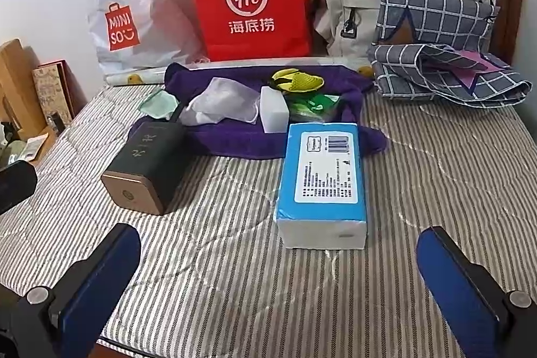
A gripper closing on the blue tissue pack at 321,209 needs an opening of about 8.9 cm.
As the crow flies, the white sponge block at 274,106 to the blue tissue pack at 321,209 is 20.3 cm.
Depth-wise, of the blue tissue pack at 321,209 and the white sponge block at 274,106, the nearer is the blue tissue pack.
